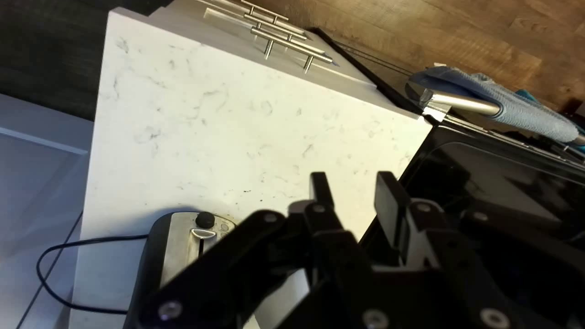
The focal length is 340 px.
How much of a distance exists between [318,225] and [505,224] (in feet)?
0.21

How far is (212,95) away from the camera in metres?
0.47

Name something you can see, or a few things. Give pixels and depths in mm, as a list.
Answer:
- toaster [170,246]: 481 mm

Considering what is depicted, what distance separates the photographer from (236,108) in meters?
0.49

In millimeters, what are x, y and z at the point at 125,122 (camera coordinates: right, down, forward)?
(-238, -60, 472)

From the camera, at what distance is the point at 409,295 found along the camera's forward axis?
87 mm

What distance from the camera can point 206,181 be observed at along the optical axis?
0.54 m

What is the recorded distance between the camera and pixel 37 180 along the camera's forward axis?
40.07 inches

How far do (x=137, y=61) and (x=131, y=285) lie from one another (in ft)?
1.37

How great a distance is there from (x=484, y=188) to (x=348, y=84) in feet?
1.14

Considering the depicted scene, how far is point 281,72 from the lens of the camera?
1.548 ft

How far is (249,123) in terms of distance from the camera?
49.9 centimetres

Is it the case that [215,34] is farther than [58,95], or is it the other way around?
[58,95]

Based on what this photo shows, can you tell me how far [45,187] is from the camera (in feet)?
3.31

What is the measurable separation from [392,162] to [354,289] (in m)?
0.52

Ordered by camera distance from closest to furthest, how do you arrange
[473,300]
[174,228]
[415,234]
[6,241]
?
[473,300], [415,234], [174,228], [6,241]

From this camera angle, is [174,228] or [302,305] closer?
[302,305]

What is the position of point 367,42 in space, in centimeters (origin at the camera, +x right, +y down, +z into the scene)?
(31.7, -53.6, 146.5)
